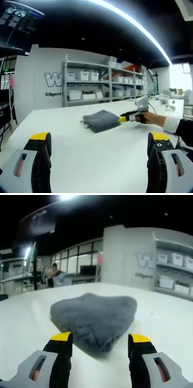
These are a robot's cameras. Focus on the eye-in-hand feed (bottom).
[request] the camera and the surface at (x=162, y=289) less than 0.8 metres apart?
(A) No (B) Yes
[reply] A
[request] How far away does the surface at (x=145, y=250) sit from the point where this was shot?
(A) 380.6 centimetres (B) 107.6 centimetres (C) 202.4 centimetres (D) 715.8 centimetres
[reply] C
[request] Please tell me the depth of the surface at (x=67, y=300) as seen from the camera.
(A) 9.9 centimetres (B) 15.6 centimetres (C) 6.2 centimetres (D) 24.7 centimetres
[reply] D
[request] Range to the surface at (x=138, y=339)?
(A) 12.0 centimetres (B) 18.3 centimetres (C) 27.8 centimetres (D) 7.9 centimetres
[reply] D
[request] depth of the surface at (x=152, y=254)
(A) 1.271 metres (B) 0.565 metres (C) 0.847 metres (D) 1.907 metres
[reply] D
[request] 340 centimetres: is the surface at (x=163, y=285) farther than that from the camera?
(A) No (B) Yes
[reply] A
